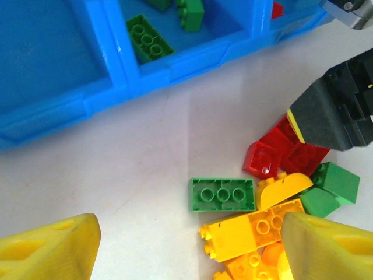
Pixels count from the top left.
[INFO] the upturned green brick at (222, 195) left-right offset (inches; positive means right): 1.3
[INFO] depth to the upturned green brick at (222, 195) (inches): 9.1
